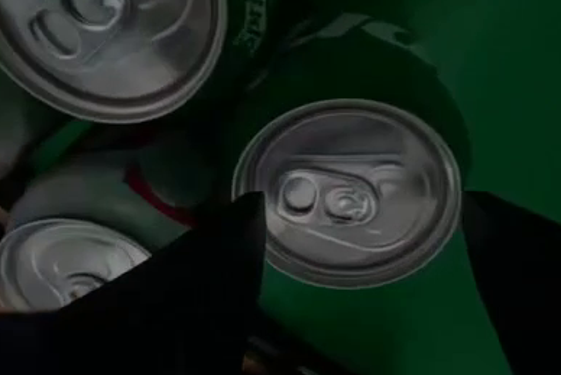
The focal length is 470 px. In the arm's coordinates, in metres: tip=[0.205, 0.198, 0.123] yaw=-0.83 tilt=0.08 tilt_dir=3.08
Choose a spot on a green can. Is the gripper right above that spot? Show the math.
Green can: at (347, 144)
Going straight down, the gripper lands at: (360, 206)
Offset right in the picture ≈ -0.004 m
Offset up in the picture ≈ 0.016 m
Picture right, in the arm's axes = (cos(yaw), sin(yaw)) = (cos(-0.83), sin(-0.83)) = (0.675, -0.738)
Picture up, in the arm's axes = (-sin(yaw), cos(yaw)) = (0.738, 0.675)
Move = offset right * picture right + offset up * picture up = -0.004 * (0.675, -0.738) + 0.016 * (0.738, 0.675) = (0.009, 0.014) m
Target = tip + move = (0.205, 0.198) + (0.009, 0.014) = (0.214, 0.212) m
Distance to move = sqrt(0.009^2 + 0.014^2) = 0.017 m
Lined up (within 0.02 m)? 0.017 < 0.02, so yes
